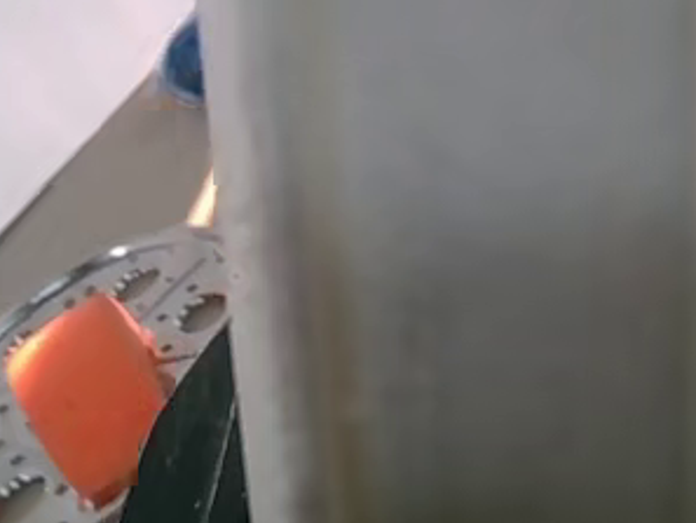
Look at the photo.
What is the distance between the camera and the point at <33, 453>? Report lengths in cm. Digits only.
49.1
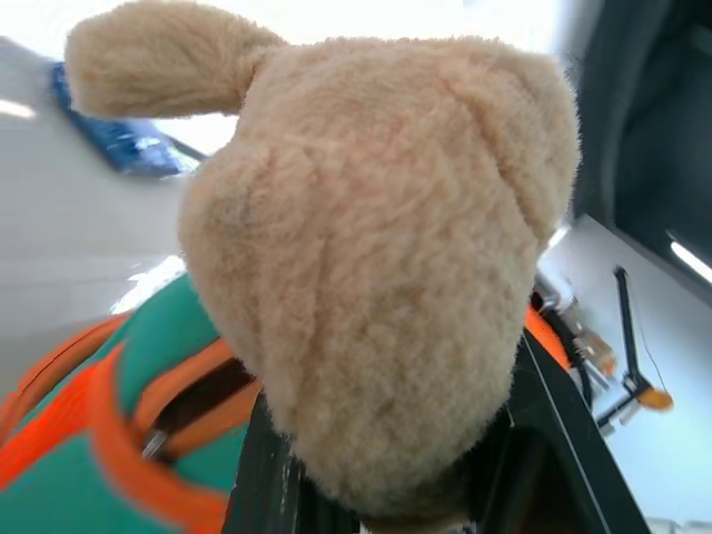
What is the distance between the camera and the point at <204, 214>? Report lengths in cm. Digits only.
5.7
